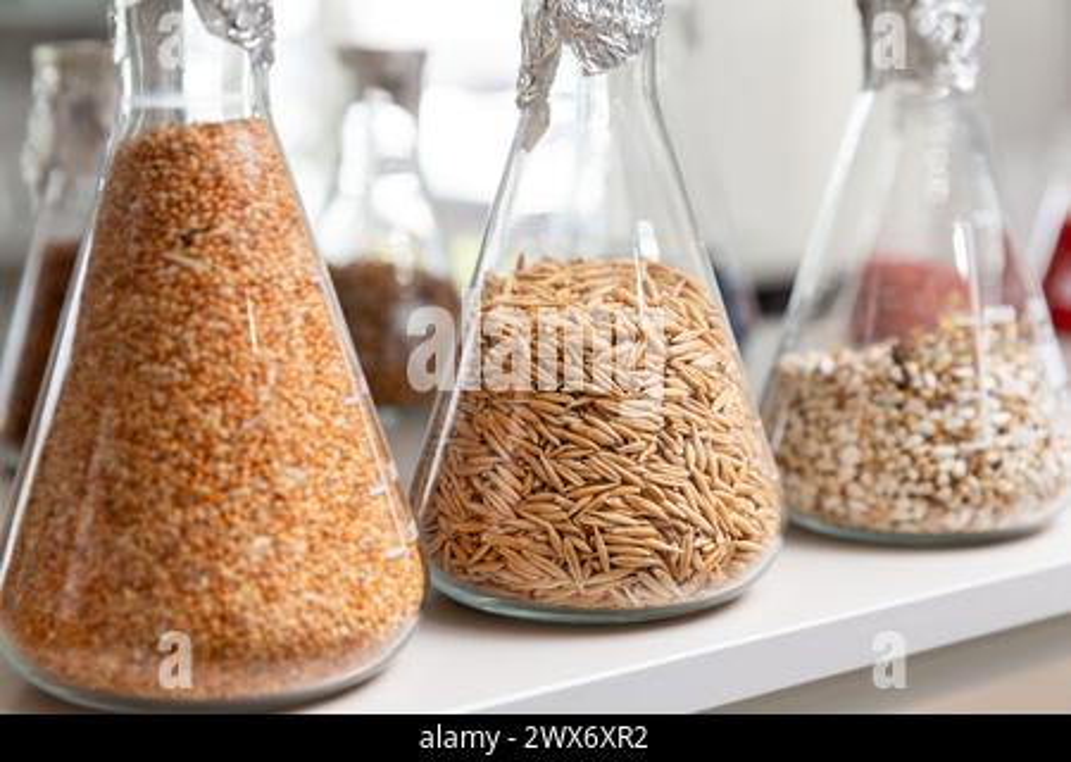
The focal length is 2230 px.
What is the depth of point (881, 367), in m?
0.710
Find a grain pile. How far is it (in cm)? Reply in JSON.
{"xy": [605, 451], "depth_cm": 62.9}
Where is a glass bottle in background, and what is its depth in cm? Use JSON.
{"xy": [384, 225], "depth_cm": 88.0}
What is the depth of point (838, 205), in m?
0.751
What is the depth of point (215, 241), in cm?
58.8
